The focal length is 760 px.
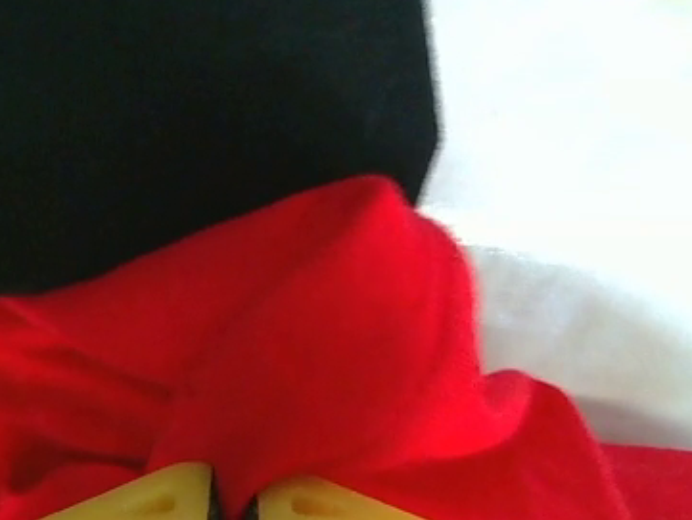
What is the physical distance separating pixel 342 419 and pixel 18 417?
6.8 centimetres

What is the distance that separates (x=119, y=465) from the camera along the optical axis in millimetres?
138

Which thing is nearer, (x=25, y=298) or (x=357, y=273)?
(x=357, y=273)

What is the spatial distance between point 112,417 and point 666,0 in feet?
0.461

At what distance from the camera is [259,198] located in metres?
0.137

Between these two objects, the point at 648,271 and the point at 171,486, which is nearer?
the point at 171,486

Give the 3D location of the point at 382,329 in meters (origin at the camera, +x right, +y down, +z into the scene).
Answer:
(0.005, 0.009, 0.106)

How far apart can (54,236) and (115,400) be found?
0.105ft

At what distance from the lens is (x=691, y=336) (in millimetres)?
189

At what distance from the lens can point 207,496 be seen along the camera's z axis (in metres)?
0.080

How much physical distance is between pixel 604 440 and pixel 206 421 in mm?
119

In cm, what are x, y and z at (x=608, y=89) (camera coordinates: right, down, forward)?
(5.4, -3.6, 16.6)

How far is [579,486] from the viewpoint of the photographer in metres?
0.146

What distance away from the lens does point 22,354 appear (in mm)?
133

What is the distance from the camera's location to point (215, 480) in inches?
3.35

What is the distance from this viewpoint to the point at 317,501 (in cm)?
8.2

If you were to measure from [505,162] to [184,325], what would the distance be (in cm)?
7.7

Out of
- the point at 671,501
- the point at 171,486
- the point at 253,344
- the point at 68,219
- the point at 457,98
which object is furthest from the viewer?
the point at 671,501

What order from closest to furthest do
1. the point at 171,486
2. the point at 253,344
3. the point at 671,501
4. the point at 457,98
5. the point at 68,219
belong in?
the point at 171,486 < the point at 253,344 < the point at 68,219 < the point at 457,98 < the point at 671,501

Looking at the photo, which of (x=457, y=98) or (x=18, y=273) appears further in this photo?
(x=457, y=98)

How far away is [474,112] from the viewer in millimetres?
158

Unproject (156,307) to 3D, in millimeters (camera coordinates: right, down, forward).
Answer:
(-33, 8, 127)
